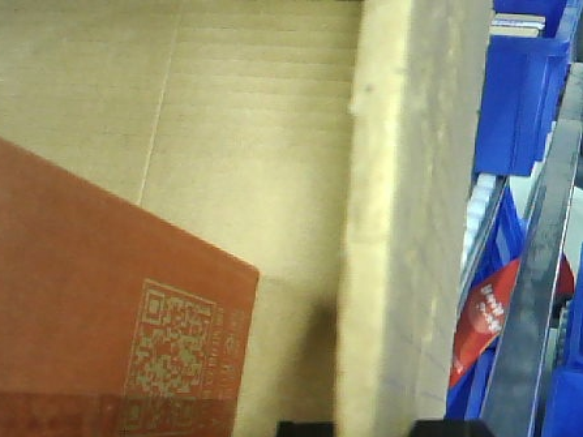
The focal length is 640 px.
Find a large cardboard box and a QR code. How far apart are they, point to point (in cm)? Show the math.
Large cardboard box: at (308, 153), depth ≈ 28.3 cm
QR code: at (168, 355), depth ≈ 17.7 cm
Difference in the image plane ≈ 8.3 cm
Depth difference = 28.3 - 17.7 = 10.6 cm
Total distance = √(difference in the image plane² + depth difference²) = √(8.3² + 10.6²) = 13.5 cm
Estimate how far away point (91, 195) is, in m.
0.13
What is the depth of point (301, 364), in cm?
26.1
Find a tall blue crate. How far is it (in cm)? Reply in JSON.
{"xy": [526, 71], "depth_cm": 71.6}
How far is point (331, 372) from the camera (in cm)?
26.2
